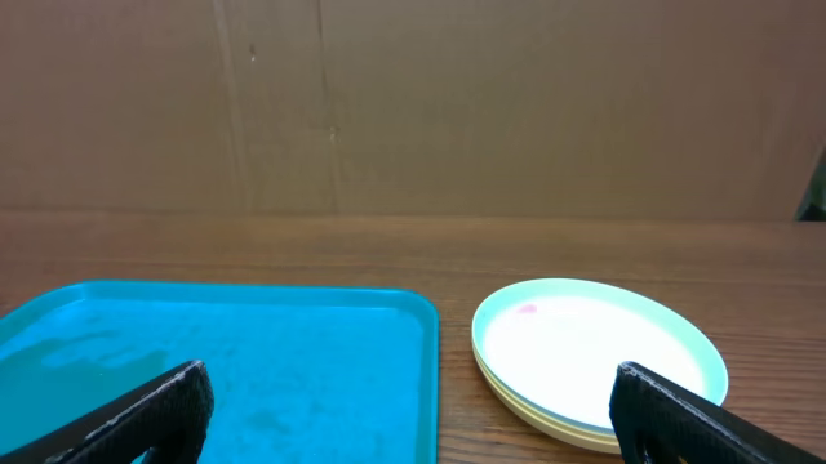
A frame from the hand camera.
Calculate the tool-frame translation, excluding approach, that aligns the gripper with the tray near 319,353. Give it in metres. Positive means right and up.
[-0.080, -0.177]
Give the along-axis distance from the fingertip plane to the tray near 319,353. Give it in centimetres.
21.4
